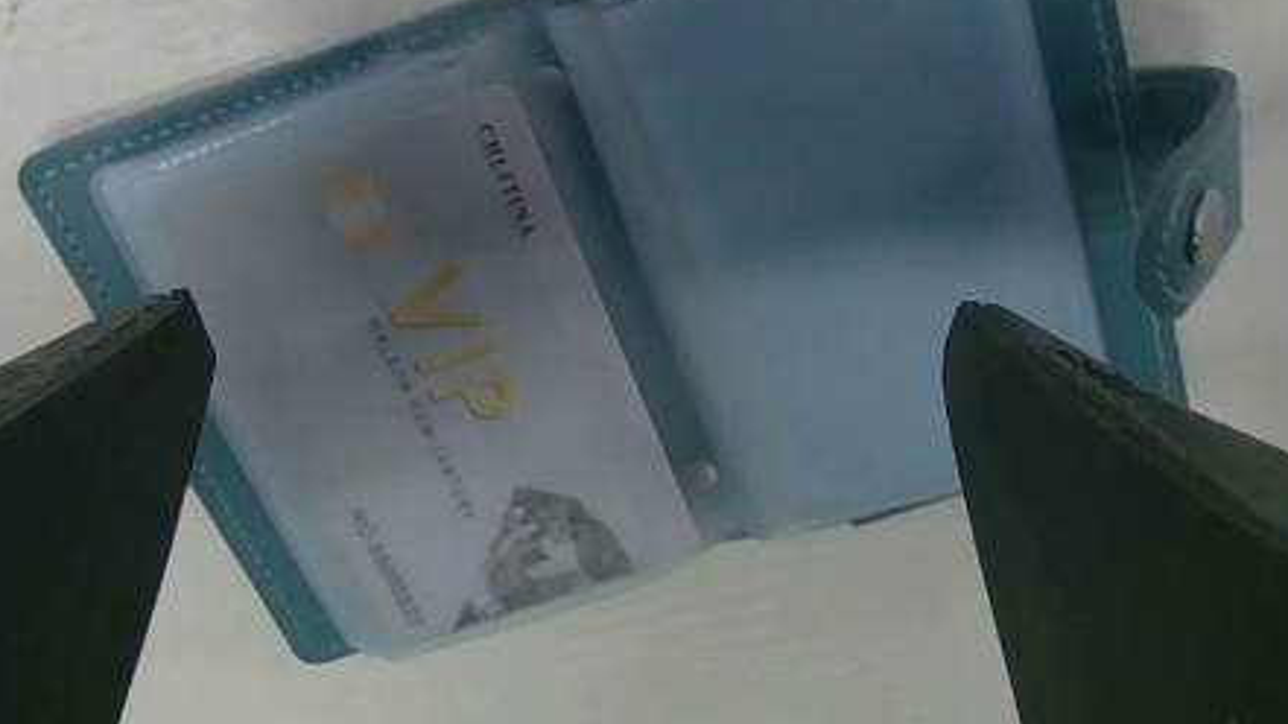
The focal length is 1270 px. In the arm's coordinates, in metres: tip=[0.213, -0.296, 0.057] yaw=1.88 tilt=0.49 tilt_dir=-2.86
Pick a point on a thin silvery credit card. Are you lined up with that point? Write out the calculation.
Thin silvery credit card: at (433, 421)
Going straight down, the gripper lands at: (586, 202)
Gap right in the picture ≈ -0.024 m
Gap up in the picture ≈ -0.036 m
Picture right, in the arm's axes = (cos(yaw), sin(yaw)) = (cos(1.88), sin(1.88)) = (-0.304, 0.953)
Picture up, in the arm's axes = (-sin(yaw), cos(yaw)) = (-0.953, -0.304)
Move = gap right × picture right + gap up × picture up = -0.024 × (-0.304, 0.953) + (-0.036) × (-0.953, -0.304) = (0.042, -0.012) m
Target = tip + move = (0.213, -0.296) + (0.042, -0.012) = (0.255, -0.308) m
Length of the move = √(0.042² + (-0.012)²) = 0.044 m
Lined up (within 0.02 m)? 0.044 ≥ 0.02, so no
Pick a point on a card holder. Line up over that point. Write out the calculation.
Card holder: at (579, 237)
Going straight down, the gripper lands at: (586, 202)
Gap right in the picture ≈ -0.001 m
Gap up in the picture ≈ -0.006 m
Picture right, in the arm's axes = (cos(yaw), sin(yaw)) = (cos(1.88), sin(1.88)) = (-0.304, 0.953)
Picture up, in the arm's axes = (-sin(yaw), cos(yaw)) = (-0.953, -0.304)
Move = gap right × picture right + gap up × picture up = -0.001 × (-0.304, 0.953) + (-0.006) × (-0.953, -0.304) = (0.006, 0.001) m
Target = tip + move = (0.213, -0.296) + (0.006, 0.001) = (0.219, -0.295) m
Length of the move = √(0.006² + 0.001²) = 0.006 m
Lined up before moving (within 0.02 m)? 0.006 < 0.02, so yes
